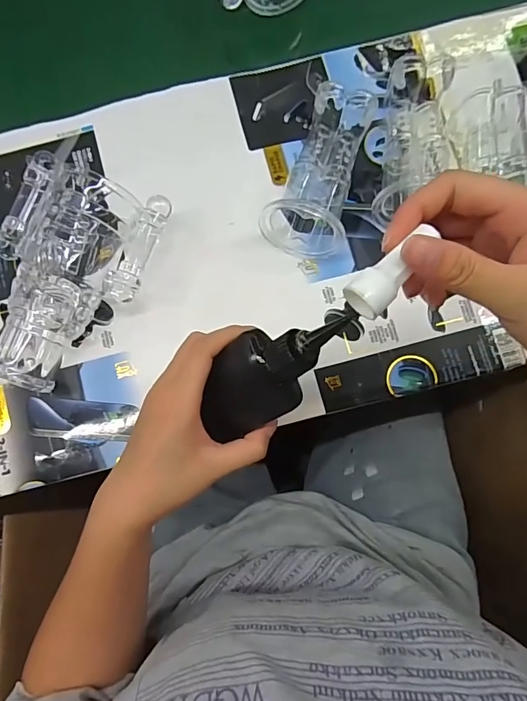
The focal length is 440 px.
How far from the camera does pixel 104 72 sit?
89.4 cm

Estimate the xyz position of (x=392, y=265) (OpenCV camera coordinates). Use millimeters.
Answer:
(58, -38, 211)

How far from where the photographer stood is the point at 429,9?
2.687 feet

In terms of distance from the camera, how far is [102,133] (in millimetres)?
424

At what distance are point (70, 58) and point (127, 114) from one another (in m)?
0.585

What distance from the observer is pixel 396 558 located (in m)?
0.450

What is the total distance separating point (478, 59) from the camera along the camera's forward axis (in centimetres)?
46.0

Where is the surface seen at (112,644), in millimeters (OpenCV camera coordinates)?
(-116, 225, 306)

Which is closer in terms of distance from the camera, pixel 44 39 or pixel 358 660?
pixel 358 660

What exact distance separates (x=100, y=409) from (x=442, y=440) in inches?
16.03

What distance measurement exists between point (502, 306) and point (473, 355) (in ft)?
0.699

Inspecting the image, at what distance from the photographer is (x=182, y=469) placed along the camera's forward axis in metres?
0.264

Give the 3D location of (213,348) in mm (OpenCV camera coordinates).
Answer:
(-33, 1, 270)

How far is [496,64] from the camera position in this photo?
1.489 ft

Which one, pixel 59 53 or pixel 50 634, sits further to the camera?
pixel 59 53

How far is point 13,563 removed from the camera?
457 mm

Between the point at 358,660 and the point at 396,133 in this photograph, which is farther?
the point at 396,133

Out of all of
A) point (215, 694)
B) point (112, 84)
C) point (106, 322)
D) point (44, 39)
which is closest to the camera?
point (215, 694)

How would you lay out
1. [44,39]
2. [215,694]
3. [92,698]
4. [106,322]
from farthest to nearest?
1. [44,39]
2. [106,322]
3. [92,698]
4. [215,694]

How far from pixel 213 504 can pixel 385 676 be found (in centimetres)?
32.0

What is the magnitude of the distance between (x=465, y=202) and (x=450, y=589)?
0.404 metres

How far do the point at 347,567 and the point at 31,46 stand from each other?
98.6 cm

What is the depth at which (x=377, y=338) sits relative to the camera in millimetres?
400
